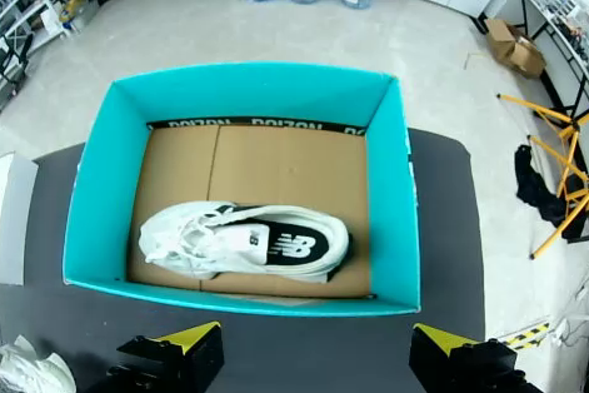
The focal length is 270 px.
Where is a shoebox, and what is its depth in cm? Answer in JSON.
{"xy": [312, 137], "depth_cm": 41.7}
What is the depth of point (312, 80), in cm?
30.3
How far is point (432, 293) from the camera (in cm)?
40.5
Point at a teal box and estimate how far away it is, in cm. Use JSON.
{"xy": [354, 102], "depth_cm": 34.5}
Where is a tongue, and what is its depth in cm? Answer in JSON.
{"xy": [248, 239], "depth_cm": 29.6}
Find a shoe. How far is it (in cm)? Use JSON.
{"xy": [200, 239], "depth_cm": 29.6}
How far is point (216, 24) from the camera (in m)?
1.357
